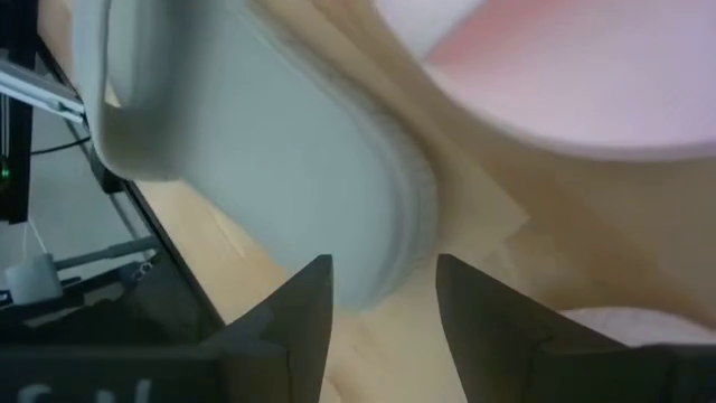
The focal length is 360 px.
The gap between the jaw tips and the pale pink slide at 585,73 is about 7 cm.
